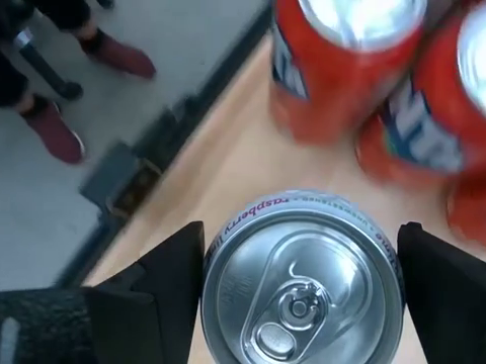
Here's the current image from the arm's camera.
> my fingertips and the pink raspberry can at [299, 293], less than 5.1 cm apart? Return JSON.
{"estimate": true}
